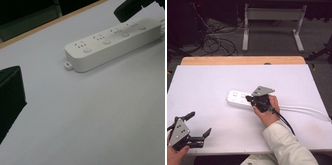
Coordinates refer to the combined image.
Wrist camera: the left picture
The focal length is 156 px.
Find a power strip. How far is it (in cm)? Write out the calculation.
Position in the image: (112, 43)
Endpoints: (66, 61), (161, 25)
Apparent span = √((161 - 66)² + (61 - 25)²) = 102 px
Real span ≈ 20.5 cm
Distance = focal length × real span / apparent span = 156 × 20.5 / 102 = 31.4 cm
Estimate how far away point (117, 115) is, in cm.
20.1
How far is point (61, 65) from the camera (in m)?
0.317
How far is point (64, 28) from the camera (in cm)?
47.5
